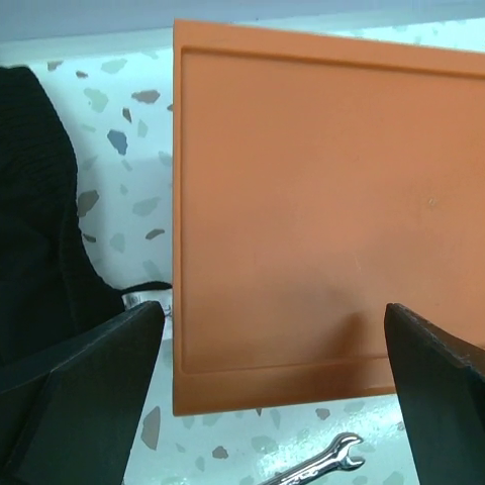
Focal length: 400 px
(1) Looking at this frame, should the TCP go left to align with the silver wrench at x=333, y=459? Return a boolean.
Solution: False
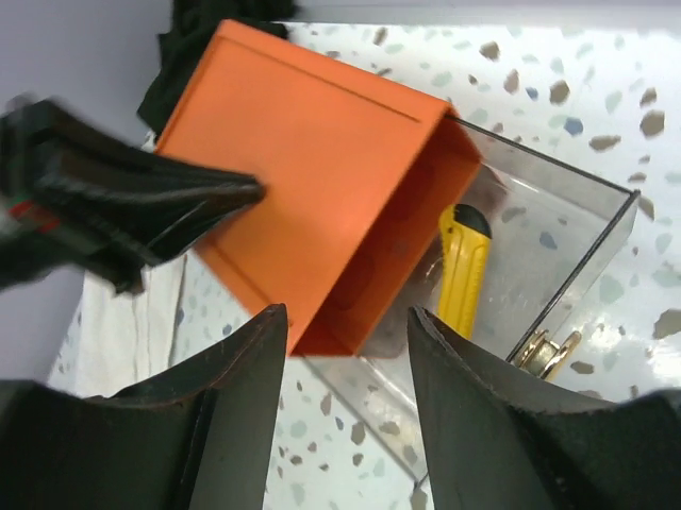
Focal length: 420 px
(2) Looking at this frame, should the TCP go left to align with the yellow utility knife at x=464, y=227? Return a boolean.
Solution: False
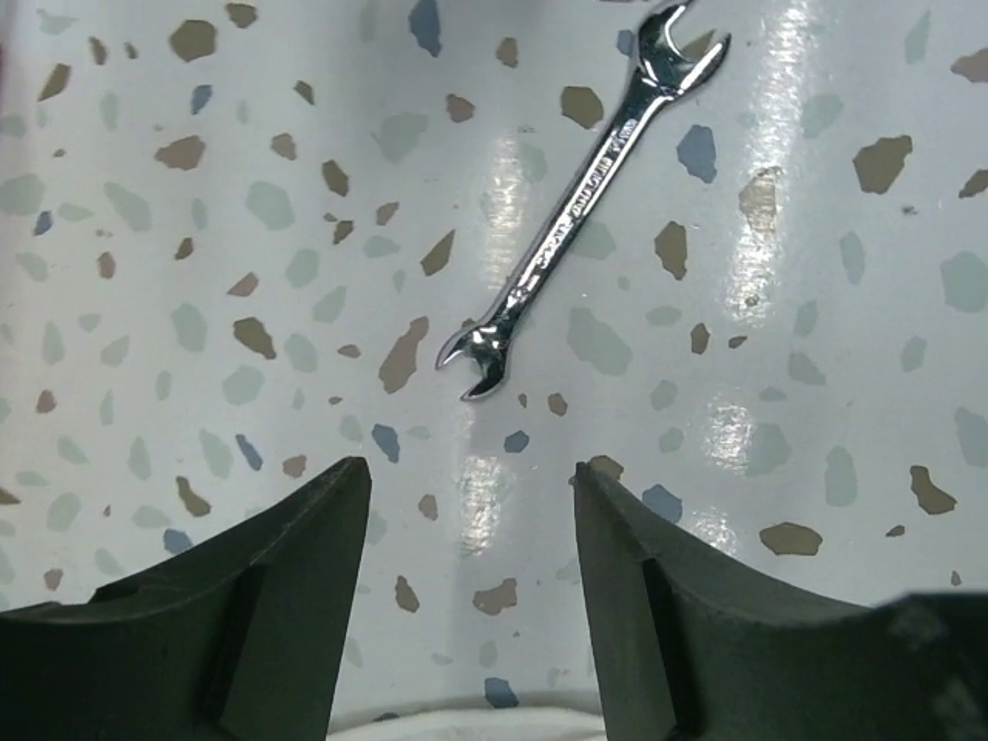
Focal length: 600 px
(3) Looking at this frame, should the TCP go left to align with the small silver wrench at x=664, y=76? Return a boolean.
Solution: False
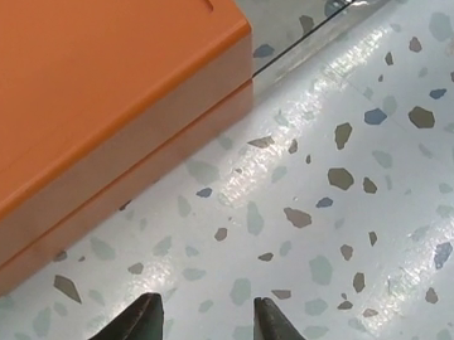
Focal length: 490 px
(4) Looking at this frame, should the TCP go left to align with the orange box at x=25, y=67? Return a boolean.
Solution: True
